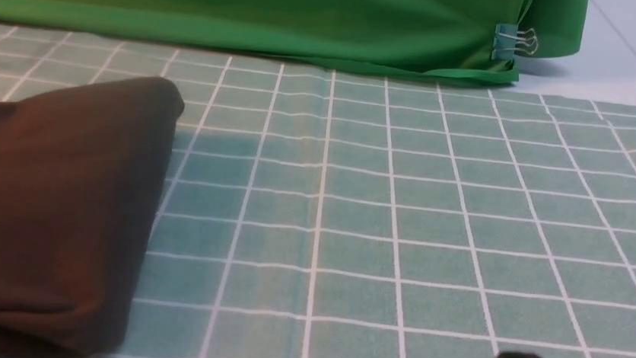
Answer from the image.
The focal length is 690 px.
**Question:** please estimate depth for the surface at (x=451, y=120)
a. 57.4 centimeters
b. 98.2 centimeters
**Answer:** a. 57.4 centimeters

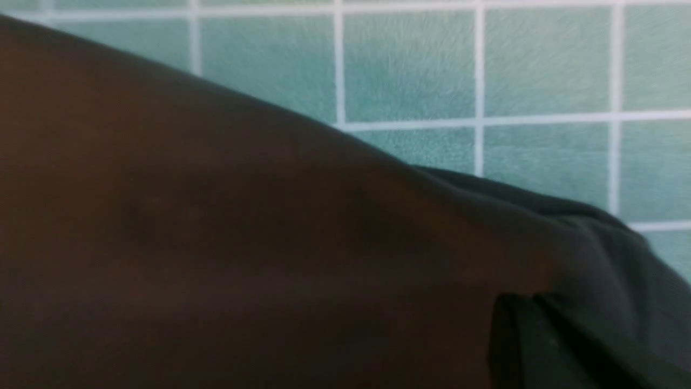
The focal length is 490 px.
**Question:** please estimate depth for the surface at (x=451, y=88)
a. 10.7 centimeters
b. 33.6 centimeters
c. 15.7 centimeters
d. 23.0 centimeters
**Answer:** c. 15.7 centimeters

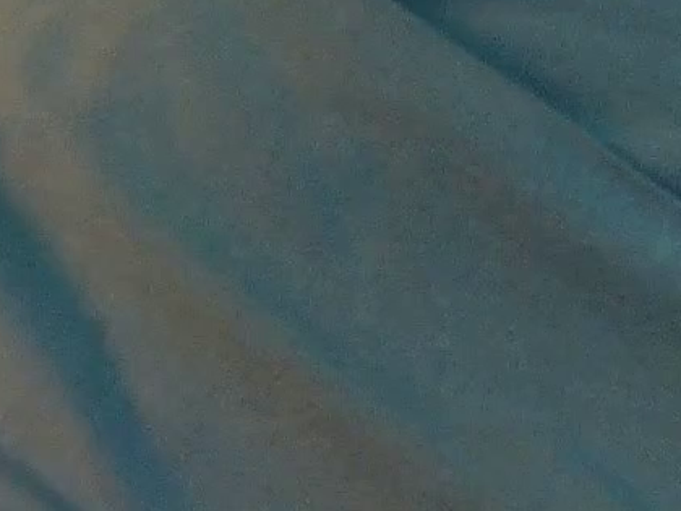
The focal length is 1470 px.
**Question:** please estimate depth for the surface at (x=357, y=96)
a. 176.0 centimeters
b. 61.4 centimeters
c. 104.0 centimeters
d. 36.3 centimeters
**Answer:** d. 36.3 centimeters

